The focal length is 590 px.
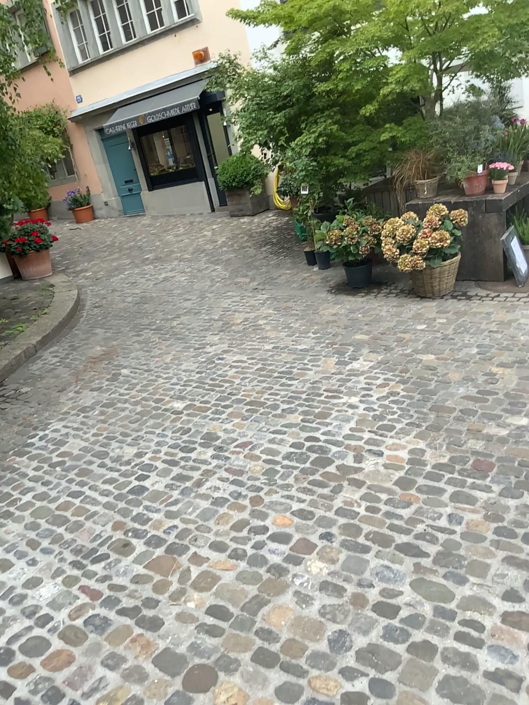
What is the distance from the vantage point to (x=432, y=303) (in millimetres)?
4887

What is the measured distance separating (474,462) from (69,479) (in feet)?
6.83

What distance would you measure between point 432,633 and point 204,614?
78 centimetres

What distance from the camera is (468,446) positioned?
278 centimetres

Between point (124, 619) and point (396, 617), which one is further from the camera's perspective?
point (124, 619)

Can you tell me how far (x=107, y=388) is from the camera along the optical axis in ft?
14.2

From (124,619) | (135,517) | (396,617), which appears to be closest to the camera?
(396,617)

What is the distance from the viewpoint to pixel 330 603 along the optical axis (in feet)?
6.64

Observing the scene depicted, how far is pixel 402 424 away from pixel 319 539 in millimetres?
981

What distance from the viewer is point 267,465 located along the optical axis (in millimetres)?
2930

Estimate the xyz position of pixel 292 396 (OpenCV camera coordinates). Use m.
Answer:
(0.18, 0.32, 3.63)

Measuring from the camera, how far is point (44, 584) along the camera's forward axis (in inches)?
94.2

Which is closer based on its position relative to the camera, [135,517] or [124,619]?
[124,619]

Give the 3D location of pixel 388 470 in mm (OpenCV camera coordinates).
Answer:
(580, 584, 2711)

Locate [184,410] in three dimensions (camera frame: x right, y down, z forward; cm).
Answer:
(-50, 42, 373)

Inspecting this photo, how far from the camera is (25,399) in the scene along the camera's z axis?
445 cm

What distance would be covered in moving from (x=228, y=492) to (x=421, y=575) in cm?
101

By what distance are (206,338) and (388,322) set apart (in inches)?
59.9

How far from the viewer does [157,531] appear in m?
2.59

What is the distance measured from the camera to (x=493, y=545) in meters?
2.15

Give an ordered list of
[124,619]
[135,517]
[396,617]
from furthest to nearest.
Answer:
[135,517] → [124,619] → [396,617]

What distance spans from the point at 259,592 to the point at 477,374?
199cm
